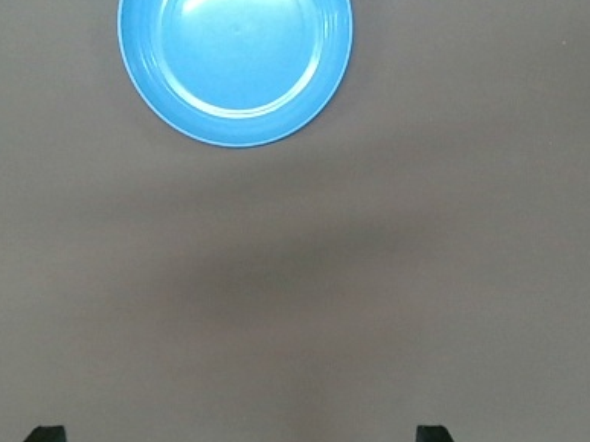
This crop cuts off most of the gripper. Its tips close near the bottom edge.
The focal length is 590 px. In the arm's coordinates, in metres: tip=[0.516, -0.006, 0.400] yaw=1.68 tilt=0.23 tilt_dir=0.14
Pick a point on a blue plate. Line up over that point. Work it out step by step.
Blue plate: at (237, 25)
Spot straight below the gripper: (264, 144)
Error right in the image: about -0.022 m
Error up in the image: about 0.106 m
Image right, in the arm's axes = (cos(yaw), sin(yaw)) = (cos(1.68), sin(1.68)) = (-0.109, 0.994)
Image up, in the arm's axes = (-sin(yaw), cos(yaw)) = (-0.994, -0.109)
Move = error right * image right + error up * image up = -0.022 * (-0.109, 0.994) + 0.106 * (-0.994, -0.109) = (-0.103, -0.033) m
New position = tip + move = (0.516, -0.006) + (-0.103, -0.033) = (0.413, -0.039) m
Length of the move = sqrt((-0.103)^2 + (-0.033)^2) = 0.108 m
Already lined up (within 0.02 m)? 0.108 >= 0.02, so no
